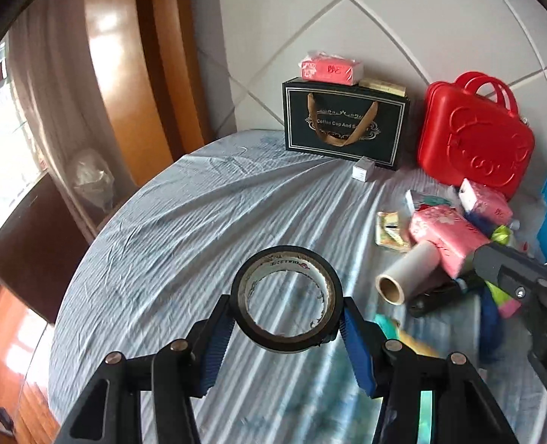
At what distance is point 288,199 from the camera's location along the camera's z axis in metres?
0.444

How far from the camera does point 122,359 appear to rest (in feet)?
0.203

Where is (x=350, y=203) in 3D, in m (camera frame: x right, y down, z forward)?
(0.146, -0.037, 0.426)

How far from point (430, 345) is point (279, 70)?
0.720 metres

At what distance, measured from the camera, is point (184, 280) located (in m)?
0.327

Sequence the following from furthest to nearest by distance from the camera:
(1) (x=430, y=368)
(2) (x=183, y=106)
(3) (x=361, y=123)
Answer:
(2) (x=183, y=106), (3) (x=361, y=123), (1) (x=430, y=368)

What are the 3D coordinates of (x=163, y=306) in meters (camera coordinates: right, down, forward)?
(-0.163, 0.120, 0.296)

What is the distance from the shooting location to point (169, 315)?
286 mm

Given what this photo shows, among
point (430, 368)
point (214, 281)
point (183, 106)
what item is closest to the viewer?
point (430, 368)

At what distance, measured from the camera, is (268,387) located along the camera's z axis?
21.3 cm

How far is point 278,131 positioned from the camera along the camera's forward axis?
0.695 meters

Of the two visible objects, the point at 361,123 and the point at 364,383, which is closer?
the point at 364,383

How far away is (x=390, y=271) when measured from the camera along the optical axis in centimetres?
26.7

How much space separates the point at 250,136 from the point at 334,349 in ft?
2.050

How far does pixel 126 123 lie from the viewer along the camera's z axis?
0.674 meters

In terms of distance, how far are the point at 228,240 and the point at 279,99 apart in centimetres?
49.1

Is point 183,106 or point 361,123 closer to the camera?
point 361,123

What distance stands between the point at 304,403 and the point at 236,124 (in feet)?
2.594

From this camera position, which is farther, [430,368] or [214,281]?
[214,281]

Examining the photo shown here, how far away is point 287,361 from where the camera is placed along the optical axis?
234 millimetres

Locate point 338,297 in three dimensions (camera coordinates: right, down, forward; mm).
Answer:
(33, 38, 111)

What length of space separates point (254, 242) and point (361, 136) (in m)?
0.335

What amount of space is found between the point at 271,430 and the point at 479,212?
529 millimetres
